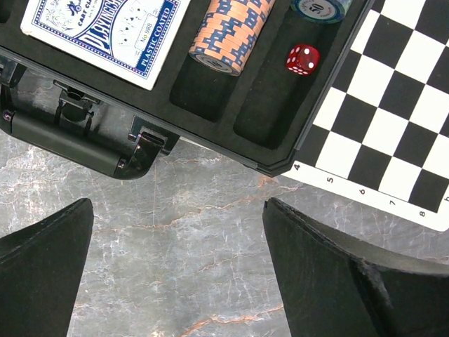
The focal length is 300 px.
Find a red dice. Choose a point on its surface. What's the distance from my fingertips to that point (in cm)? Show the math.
Where the fingertips would meet: pixel (177, 203), depth ≈ 15.0 cm
Red dice: pixel (301, 63), depth ≈ 22.7 cm
Ahead = object depth − fingertip depth = 22.7 − 15.0 = 7.7 cm
Right of the fingertips ≈ 9.2 cm
Down from the fingertips ≈ -9.7 cm
Total distance = √(ahead² + right² + down²) = √(7.7² + 9.2² + (-9.7)²) = 15.4 cm
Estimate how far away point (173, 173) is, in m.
0.280
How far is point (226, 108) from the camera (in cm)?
22.1
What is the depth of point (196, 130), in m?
0.221
